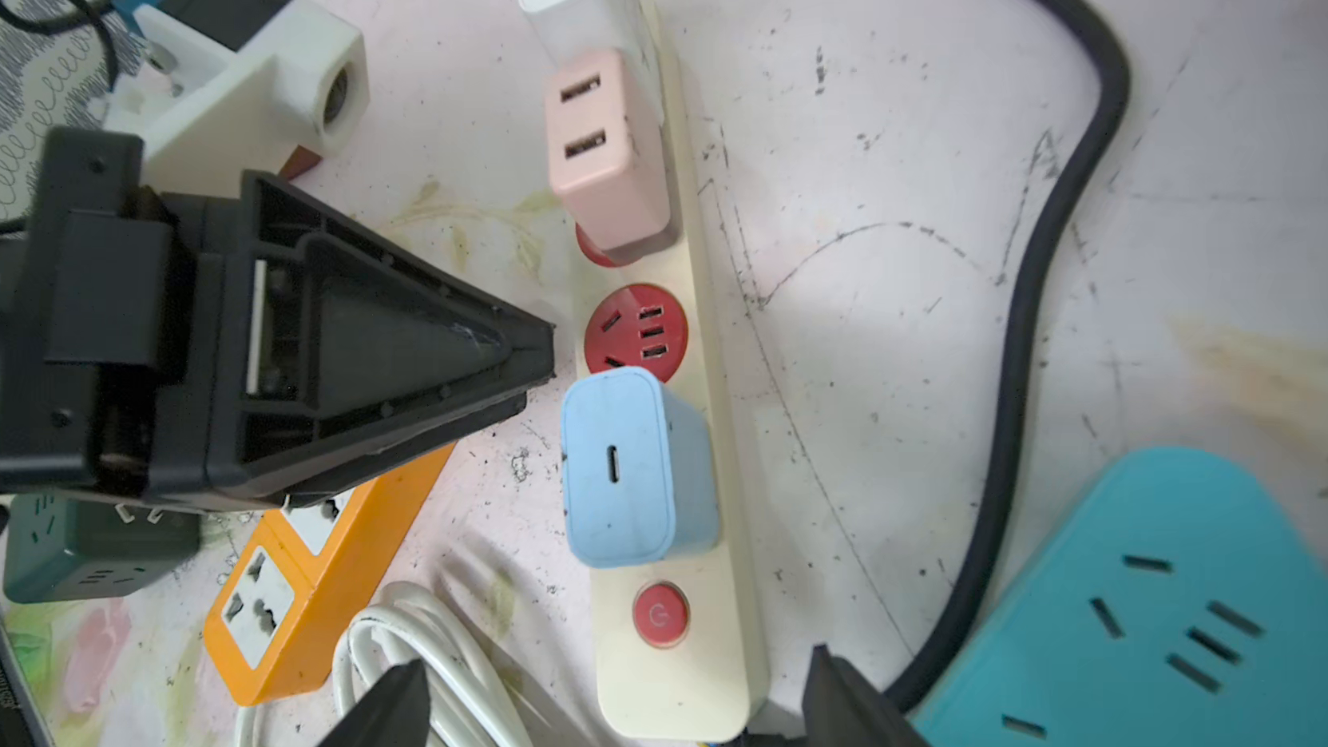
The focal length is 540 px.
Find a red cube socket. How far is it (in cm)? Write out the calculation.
Pixel: (636, 329)
Opposite edges: (588, 324), (687, 337)
Size in the image = √((687 - 588)² + (337 - 324)²) = 100 px
Physical size ≈ 3.5 cm
Distance from the camera = focal length · physical size / size in the image = 540 · 3.5 / 100 = 18.9 cm
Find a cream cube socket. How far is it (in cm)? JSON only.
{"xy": [604, 126], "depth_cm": 14.7}
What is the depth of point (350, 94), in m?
0.175
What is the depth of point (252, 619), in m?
0.222
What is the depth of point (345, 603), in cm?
22.6
